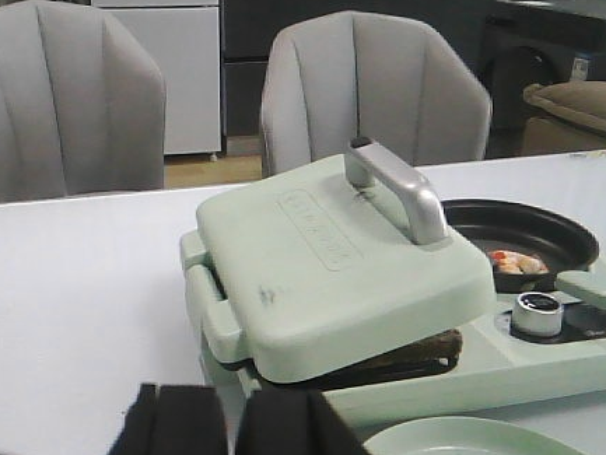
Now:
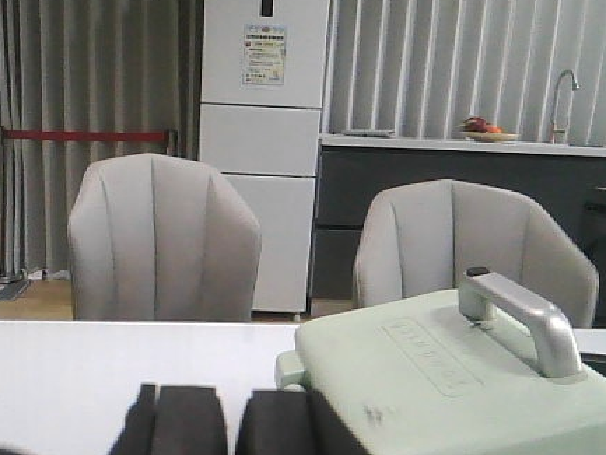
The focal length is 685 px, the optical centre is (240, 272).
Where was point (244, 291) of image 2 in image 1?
[154, 144]
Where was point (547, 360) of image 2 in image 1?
[418, 229]
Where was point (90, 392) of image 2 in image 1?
[4, 283]
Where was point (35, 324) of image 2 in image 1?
out of view
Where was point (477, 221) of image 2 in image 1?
[378, 54]
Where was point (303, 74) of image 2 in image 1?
out of view
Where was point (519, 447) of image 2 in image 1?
[392, 314]
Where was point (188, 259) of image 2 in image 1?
[91, 115]
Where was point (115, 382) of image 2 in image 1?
[28, 270]
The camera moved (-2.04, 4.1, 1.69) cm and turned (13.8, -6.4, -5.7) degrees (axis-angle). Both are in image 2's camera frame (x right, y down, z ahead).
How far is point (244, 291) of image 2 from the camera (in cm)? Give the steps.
In image 1: (154, 144)
Lens distortion: small
Corrected for the turn = (154, 144) rotated by (-13.8, 6.4, 5.7) degrees = (237, 307)
Parallax in y = 307 - 291 = 16 px
Pixels from centre = 307 - 272 = 35 px
Depth = (focal length * move down - pixels from centre * move ahead) / parallax = (685 * 4.1 - 35 * 1.69) / 16 = (2808.5 - 59.15) / 16 = 2749.35 / 16 = 171.8 cm
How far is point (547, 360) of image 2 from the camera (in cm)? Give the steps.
In image 1: (418, 229)
Lens distortion: small
Corrected for the turn = (418, 229) rotated by (-13.8, 6.4, 5.7) degrees = (502, 420)
Parallax in y = 420 - 360 = 60 px
Pixels from centre = 420 - 272 = 148 px
Depth = (focal length * move down - pixels from centre * move ahead) / parallax = (685 * 4.1 - 148 * 1.69) / 60 = (2808.5 - 250.12) / 60 = 2558.38 / 60 = 42.6 cm
